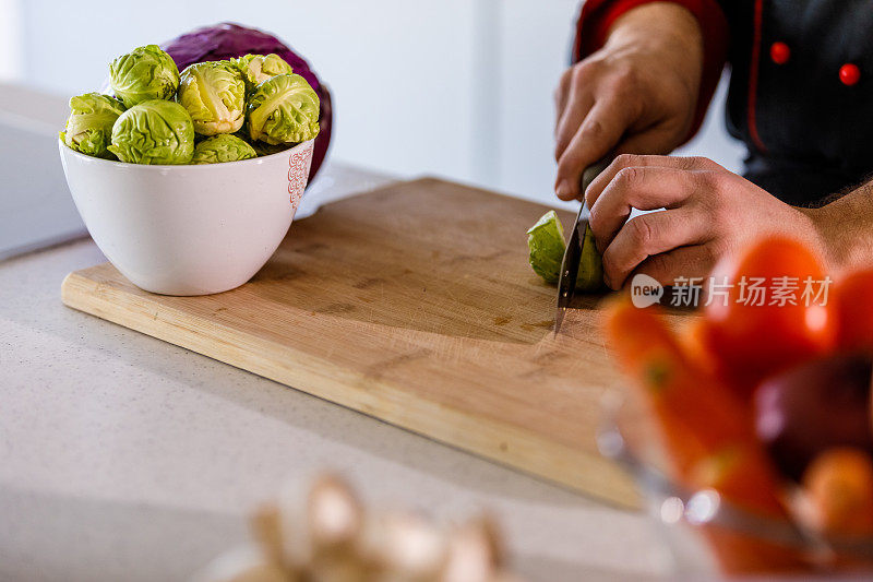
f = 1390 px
The distance from the camera to the white ceramic bowl near (189, 217) is 0.767 m.
The actual distance between the cut vegetable piece near (547, 247) and the brussels sprout near (154, 134) is close to 0.238 m.
Checking the red cabbage against the red tomato near (767, 313), the farther from the camera turns out to be the red cabbage.
The estimated distance from the red cabbage near (253, 44) to the spot at pixel (184, 305) is 0.205 m.
The kitchen knife is at a depth of 0.802 m.
Seen from the camera, the brussels sprout near (154, 134) lies at a depth of 0.735 m.
The camera sees the spot at pixel (184, 305) at a depth of 0.789 m.
